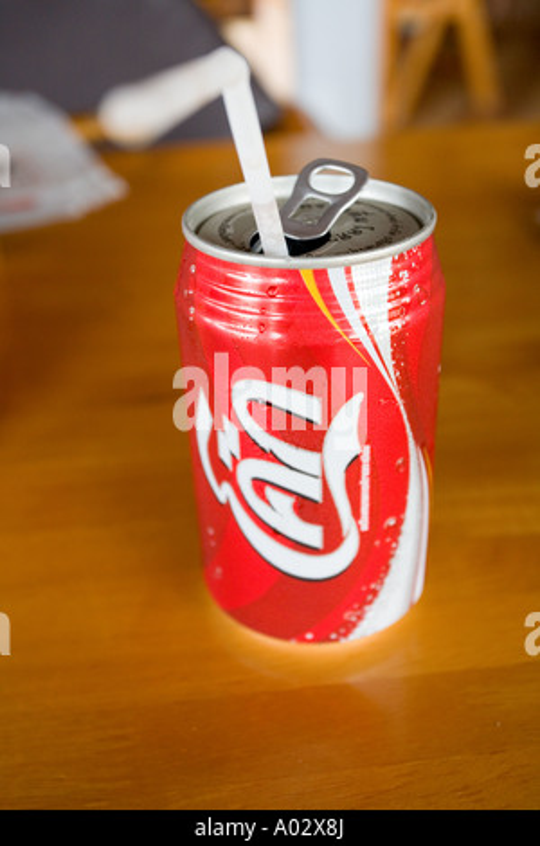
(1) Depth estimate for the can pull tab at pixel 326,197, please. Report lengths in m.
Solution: Approximately 0.333 metres
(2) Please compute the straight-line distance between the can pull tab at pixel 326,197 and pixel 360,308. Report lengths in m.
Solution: Approximately 0.037 metres
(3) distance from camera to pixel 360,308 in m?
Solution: Approximately 0.313 metres
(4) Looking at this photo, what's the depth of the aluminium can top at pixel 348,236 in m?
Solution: Approximately 0.332 metres
